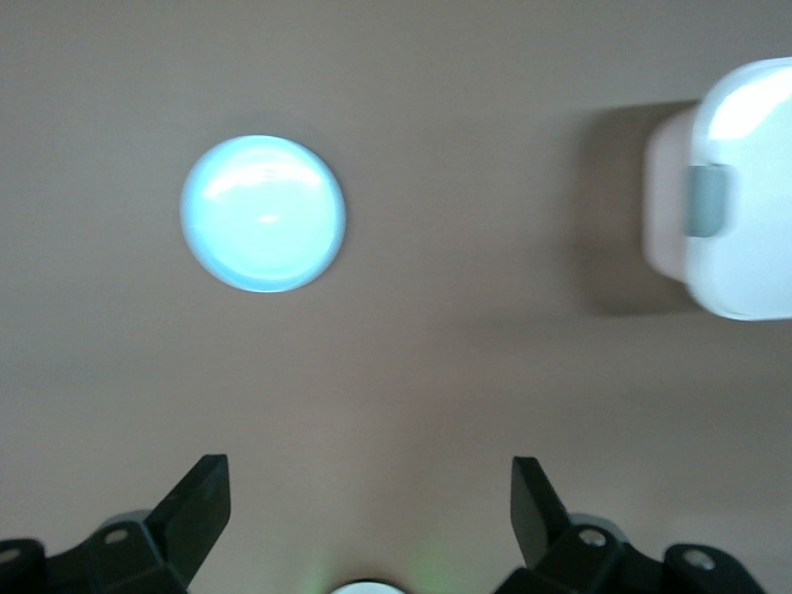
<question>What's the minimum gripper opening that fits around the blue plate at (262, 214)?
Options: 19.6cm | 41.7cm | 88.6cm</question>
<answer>19.6cm</answer>
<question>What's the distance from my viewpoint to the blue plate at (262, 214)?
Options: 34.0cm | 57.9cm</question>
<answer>57.9cm</answer>
